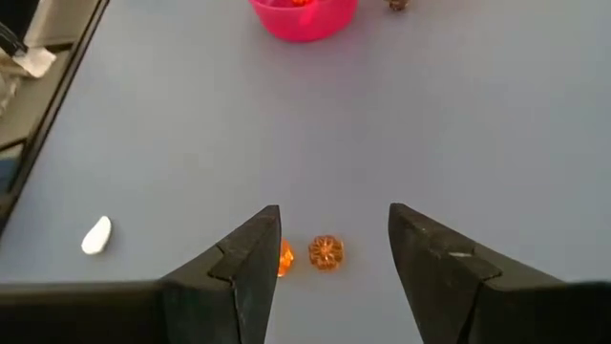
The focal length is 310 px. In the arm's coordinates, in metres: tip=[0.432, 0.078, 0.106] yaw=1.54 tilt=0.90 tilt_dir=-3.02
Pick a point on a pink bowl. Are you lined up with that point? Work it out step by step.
Pink bowl: at (306, 23)
Going straight down, the gripper lands at: (348, 280)
Gap right in the picture: about -0.021 m
Gap up in the picture: about 0.220 m
Picture right, in the arm's axes = (cos(yaw), sin(yaw)) = (cos(1.54), sin(1.54)) = (0.031, 1.000)
Picture up, in the arm's axes = (-sin(yaw), cos(yaw)) = (-1.000, 0.031)
Move = gap right * picture right + gap up * picture up = -0.021 * (0.031, 1.000) + 0.220 * (-1.000, 0.031) = (-0.221, -0.014) m
Target = tip + move = (0.432, 0.078) + (-0.221, -0.014) = (0.211, 0.064) m
Distance to move = sqrt((-0.221)^2 + (-0.014)^2) = 0.221 m
Lined up (within 0.02 m)? 0.221 >= 0.02, so no
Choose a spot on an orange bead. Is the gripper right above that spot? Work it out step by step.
Orange bead: at (326, 248)
Going straight down, the gripper lands at: (348, 280)
Gap right in the picture: about -0.013 m
Gap up in the picture: about 0.019 m
Picture right, in the arm's axes = (cos(yaw), sin(yaw)) = (cos(1.54), sin(1.54)) = (0.031, 1.000)
Picture up, in the arm's axes = (-sin(yaw), cos(yaw)) = (-1.000, 0.031)
Move = gap right * picture right + gap up * picture up = -0.013 * (0.031, 1.000) + 0.019 * (-1.000, 0.031) = (-0.019, -0.012) m
Target = tip + move = (0.432, 0.078) + (-0.019, -0.012) = (0.413, 0.066) m
Distance to move = sqrt((-0.019)^2 + (-0.012)^2) = 0.022 m
Lined up (within 0.02 m)? 0.022 >= 0.02, so no
